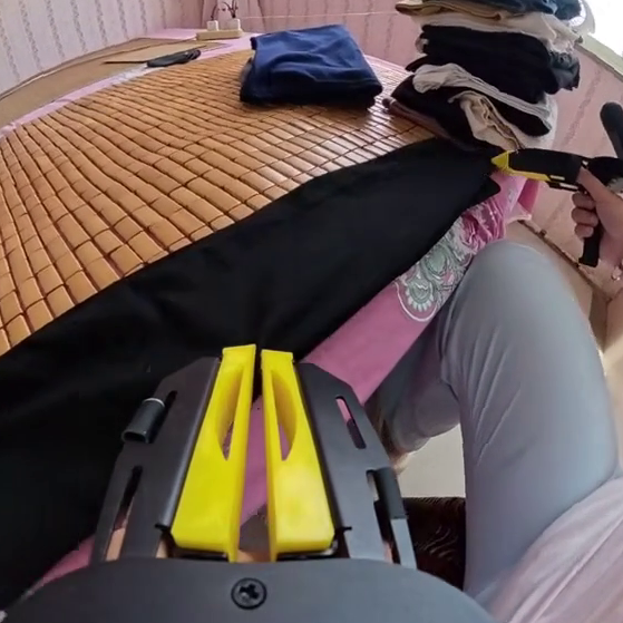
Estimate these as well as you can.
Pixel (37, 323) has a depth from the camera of 25 cm.
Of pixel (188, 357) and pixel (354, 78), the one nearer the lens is pixel (188, 357).
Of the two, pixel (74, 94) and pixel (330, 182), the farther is pixel (74, 94).
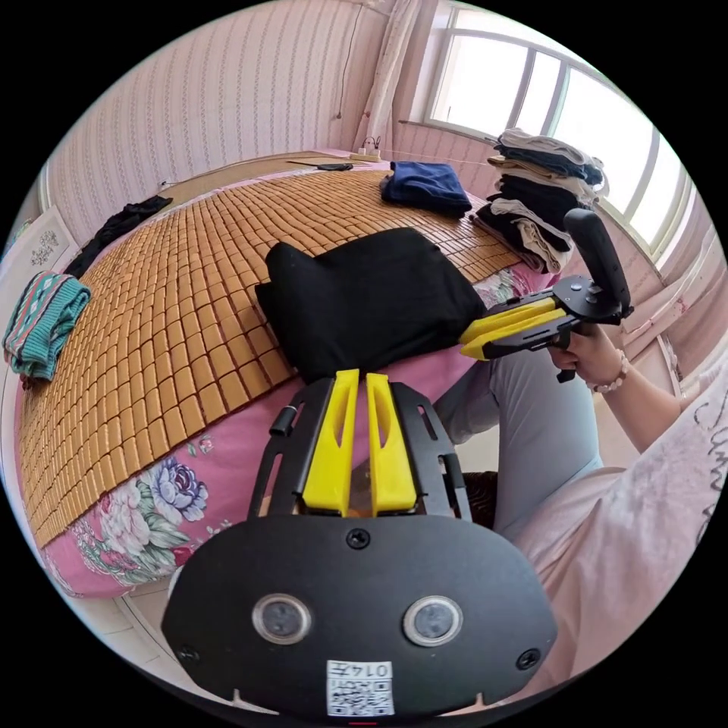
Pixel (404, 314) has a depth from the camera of 28 cm.
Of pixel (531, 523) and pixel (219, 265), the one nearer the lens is pixel (531, 523).
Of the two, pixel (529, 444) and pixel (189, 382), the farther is pixel (529, 444).
